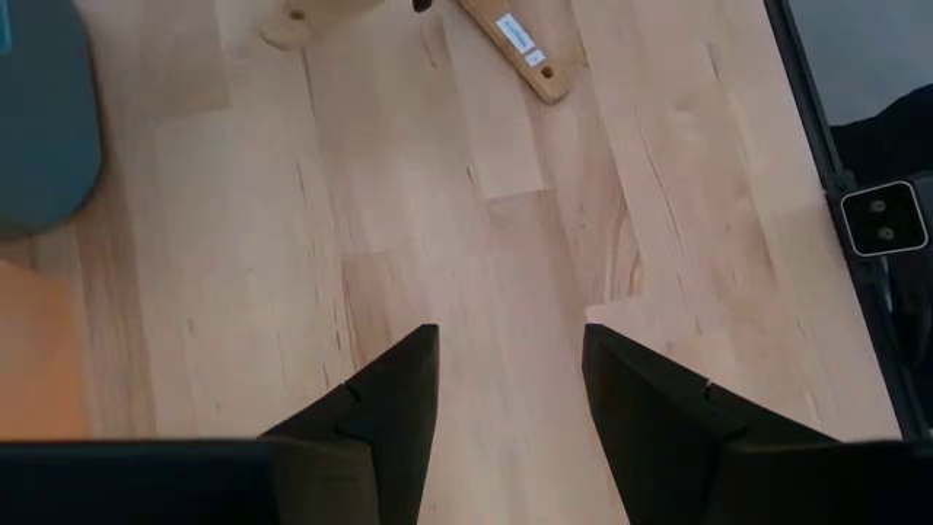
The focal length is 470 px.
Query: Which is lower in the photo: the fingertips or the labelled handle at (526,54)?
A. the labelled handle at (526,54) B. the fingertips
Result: B
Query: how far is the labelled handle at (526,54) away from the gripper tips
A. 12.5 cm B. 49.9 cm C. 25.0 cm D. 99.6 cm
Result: C
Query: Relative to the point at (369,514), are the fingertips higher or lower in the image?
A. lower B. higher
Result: B
